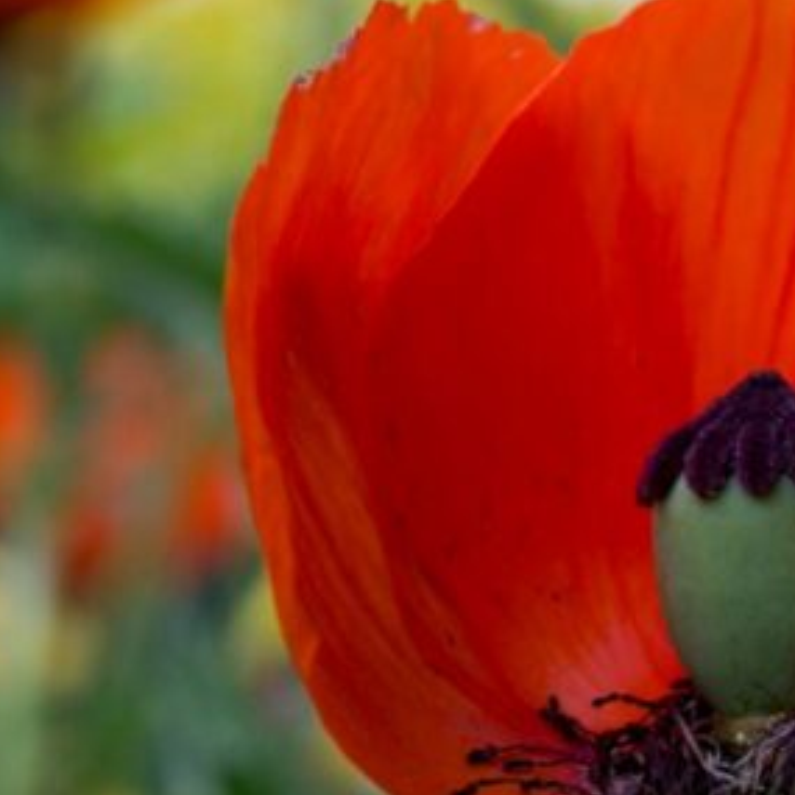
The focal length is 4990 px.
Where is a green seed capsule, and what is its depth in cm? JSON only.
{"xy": [765, 545], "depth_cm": 41.7}
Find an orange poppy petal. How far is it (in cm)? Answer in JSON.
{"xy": [291, 377], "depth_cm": 43.4}
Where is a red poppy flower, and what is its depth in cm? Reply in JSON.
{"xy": [654, 291], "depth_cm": 44.7}
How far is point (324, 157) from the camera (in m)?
0.431
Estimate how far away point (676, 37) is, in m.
0.445
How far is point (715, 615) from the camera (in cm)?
42.1
